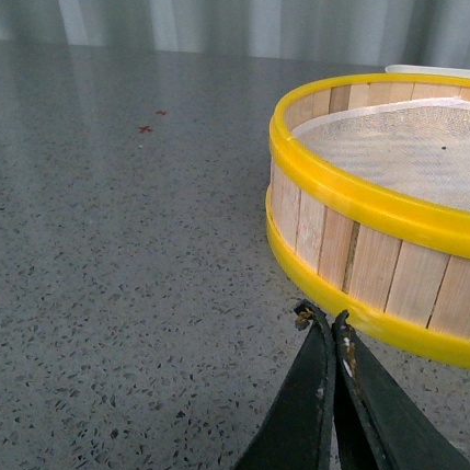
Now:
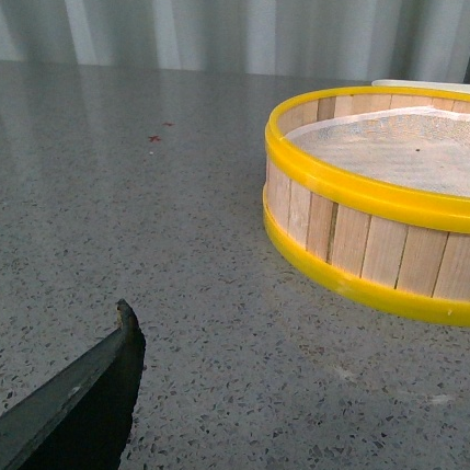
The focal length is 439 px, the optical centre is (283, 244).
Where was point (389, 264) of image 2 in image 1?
[422, 299]
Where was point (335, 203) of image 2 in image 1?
[356, 222]
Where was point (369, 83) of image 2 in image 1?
[384, 69]
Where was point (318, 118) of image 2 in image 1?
[330, 110]
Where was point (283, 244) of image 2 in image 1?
[289, 264]
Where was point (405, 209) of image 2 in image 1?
[448, 236]
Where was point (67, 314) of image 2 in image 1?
[24, 356]
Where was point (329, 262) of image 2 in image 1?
[345, 291]
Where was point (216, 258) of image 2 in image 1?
[210, 278]
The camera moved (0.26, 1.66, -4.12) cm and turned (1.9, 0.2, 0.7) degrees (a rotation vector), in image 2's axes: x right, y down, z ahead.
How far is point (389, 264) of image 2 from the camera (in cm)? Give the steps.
Same point in image 1: (422, 299)
Lens distortion: small
Corrected for the turn = (422, 299) rotated by (-1.9, -0.2, -0.7) degrees = (422, 312)
Shift in y = 312 − 264 = 48 px
Pixels from centre = 312 − 244 = 68 px
Depth = (focal length × move down − pixels from centre × move ahead) ÷ shift = (439 × 1.66 − 68 × (-4.12)) ÷ 48 = (728.74 − (-280.16)) ÷ 48 = 1008.9 ÷ 48 = 21.0 cm
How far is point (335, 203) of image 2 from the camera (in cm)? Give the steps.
Same point in image 1: (356, 222)
Lens distortion: small
Corrected for the turn = (356, 222) rotated by (-1.9, -0.2, -0.7) degrees = (354, 236)
Shift in y = 236 − 203 = 33 px
Pixels from centre = 236 − 244 = -8 px
Depth = (focal length × move down − pixels from centre × move ahead) ÷ shift = (439 × 1.66 − (-8) × (-4.12)) ÷ 33 = (728.74 − 32.96) ÷ 33 = 695.78 ÷ 33 = 21.1 cm
